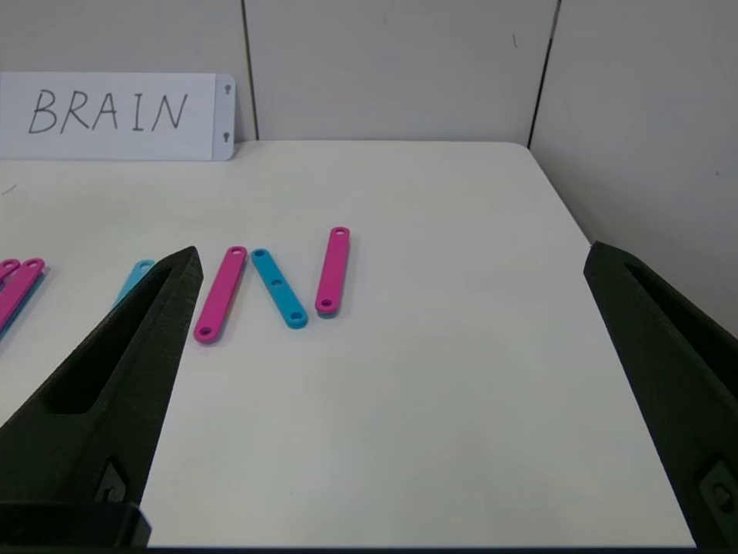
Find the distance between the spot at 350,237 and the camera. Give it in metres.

About 0.519 m

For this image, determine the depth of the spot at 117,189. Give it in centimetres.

About 59.7 cm

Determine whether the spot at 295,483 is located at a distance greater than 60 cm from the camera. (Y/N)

N

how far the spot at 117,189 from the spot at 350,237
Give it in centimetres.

About 30.4 cm

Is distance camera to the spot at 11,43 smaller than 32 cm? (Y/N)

N

